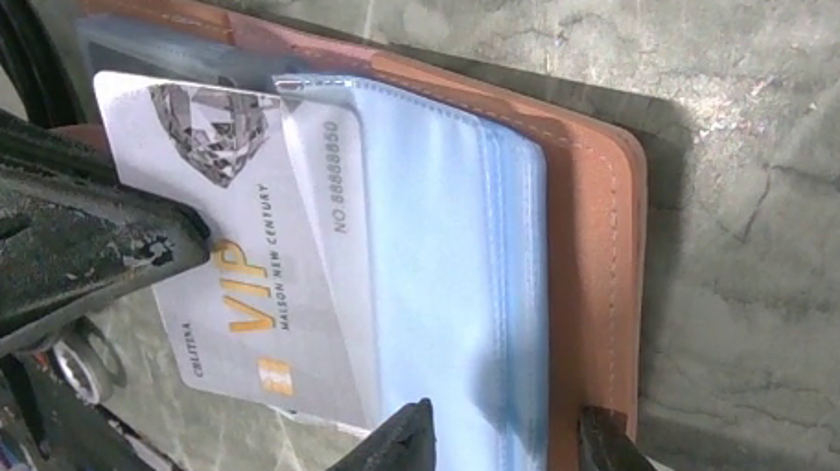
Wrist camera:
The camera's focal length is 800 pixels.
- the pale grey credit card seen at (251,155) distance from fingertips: 2.9 in
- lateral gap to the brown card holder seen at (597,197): right by 0.6 in
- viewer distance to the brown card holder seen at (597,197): 4.8 in
